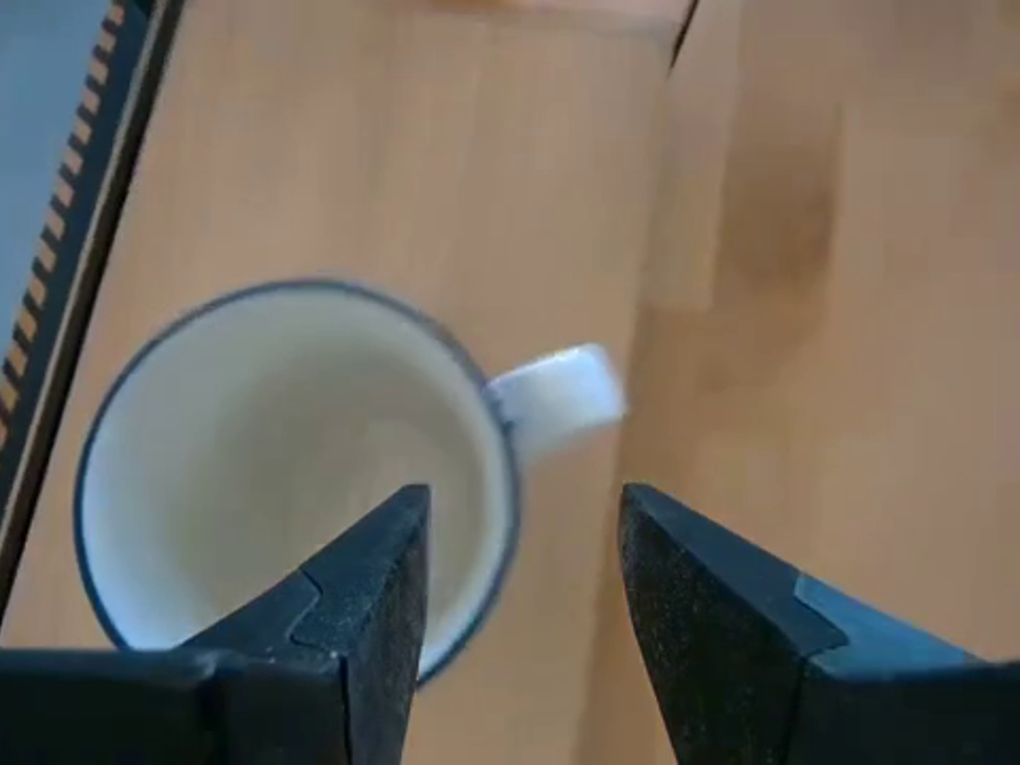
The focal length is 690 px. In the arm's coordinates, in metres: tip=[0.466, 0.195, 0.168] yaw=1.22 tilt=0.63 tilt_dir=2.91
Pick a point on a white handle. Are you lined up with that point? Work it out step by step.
White handle: pixel (564, 400)
Going straight down, the gripper lands at: (522, 521)
Error right in the image: about 0.009 m
Error up in the image: about 0.026 m
Image right, in the arm's axes = (cos(yaw), sin(yaw)) = (cos(1.22), sin(1.22)) = (0.344, 0.939)
Image up, in the arm's axes = (-sin(yaw), cos(yaw)) = (-0.939, 0.344)
Move = error right * image right + error up * image up = 0.009 * (0.344, 0.939) + 0.026 * (-0.939, 0.344) = (-0.021, 0.017) m
New position = tip + move = (0.466, 0.195) + (-0.021, 0.017) = (0.445, 0.212) m
Length of the move = sqrt((-0.021)^2 + 0.017^2) = 0.027 m
Lined up (within 0.02 m)? 0.027 >= 0.02, so no
